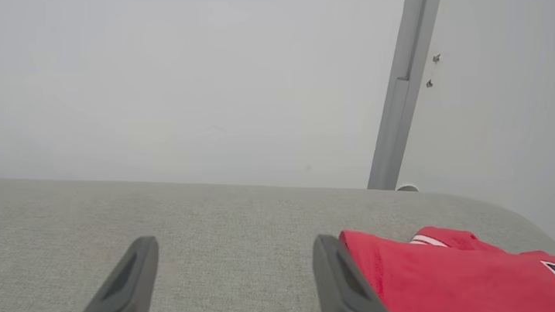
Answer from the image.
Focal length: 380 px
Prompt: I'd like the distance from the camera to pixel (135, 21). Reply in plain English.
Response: Around 547 millimeters.

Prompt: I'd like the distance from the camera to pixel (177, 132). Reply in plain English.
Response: Around 620 millimeters.

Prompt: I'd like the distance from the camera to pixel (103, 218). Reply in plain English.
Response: Around 364 millimeters.

